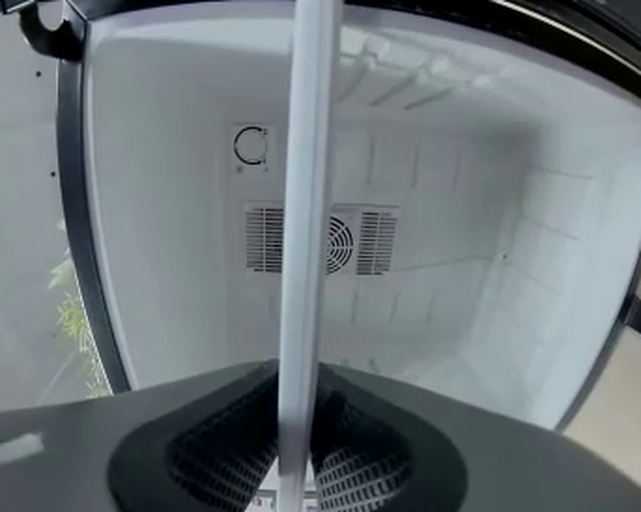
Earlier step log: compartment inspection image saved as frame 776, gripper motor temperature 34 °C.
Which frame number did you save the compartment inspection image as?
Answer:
Frame 776
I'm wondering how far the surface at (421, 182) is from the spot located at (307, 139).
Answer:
31.9 centimeters.
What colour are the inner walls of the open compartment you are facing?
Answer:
White
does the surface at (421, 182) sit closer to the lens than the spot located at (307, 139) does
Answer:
No.
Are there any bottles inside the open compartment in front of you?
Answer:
No, there are no bottles in view inside the compartment.
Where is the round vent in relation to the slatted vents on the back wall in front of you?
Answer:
The round vent is between the two slatted vents.
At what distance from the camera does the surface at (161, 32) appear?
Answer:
11.0 centimeters.
